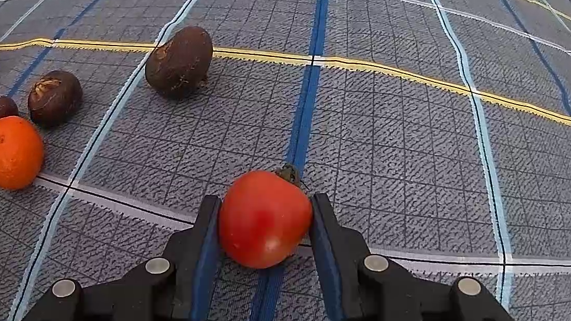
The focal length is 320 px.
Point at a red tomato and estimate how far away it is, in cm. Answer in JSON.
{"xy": [264, 212], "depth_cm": 9.8}
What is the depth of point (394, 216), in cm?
12.2
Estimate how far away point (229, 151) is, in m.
0.146
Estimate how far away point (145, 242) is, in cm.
11.9
